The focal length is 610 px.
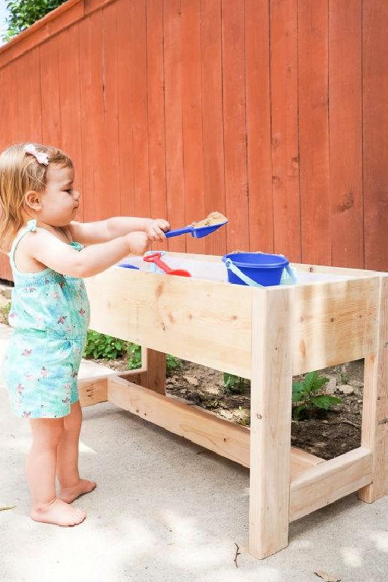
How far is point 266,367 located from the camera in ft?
5.86

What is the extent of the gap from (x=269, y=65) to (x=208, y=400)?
2001mm

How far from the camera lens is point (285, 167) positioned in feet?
11.8

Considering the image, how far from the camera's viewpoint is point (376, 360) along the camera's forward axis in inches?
83.9

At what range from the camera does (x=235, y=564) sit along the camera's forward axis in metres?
1.80

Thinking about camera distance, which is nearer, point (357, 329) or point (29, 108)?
point (357, 329)

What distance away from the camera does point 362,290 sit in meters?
2.06

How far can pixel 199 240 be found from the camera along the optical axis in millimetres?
4421

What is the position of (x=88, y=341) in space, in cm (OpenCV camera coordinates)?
(-77, 37, 444)

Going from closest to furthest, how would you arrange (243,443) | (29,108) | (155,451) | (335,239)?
1. (243,443)
2. (155,451)
3. (335,239)
4. (29,108)

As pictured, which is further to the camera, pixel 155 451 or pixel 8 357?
pixel 155 451

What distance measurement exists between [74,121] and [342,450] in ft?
14.2

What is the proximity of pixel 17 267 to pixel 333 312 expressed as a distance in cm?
107

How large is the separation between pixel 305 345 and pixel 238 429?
0.60m

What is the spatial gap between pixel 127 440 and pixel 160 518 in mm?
785

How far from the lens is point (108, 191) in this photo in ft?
17.6

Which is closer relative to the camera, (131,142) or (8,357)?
(8,357)

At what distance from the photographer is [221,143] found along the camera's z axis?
4037mm

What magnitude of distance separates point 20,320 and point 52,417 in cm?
35

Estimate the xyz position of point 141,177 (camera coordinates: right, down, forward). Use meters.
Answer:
(-0.42, -0.90, 4.88)

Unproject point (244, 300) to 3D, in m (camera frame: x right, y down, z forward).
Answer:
(0.15, 0.03, 1.84)

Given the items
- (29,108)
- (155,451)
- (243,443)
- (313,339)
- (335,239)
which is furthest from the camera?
(29,108)

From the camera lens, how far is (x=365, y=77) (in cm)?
313
